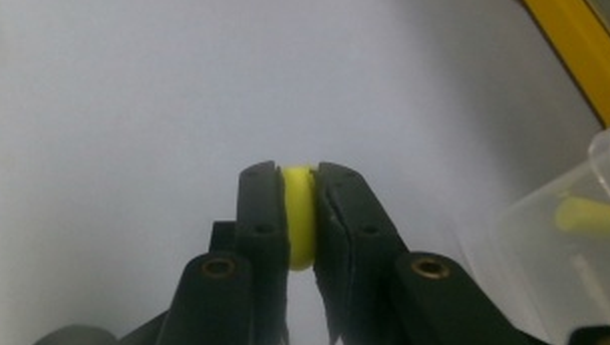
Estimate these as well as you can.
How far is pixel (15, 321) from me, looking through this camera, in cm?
Roughly 15.4 cm.
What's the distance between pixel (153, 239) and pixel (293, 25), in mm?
Roughly 124 mm.
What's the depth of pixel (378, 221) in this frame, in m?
Roughly 0.080 m.
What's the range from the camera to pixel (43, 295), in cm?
Roughly 15.8 cm.
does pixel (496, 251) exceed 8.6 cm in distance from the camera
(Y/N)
Y.
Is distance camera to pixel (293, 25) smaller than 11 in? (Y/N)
Y.
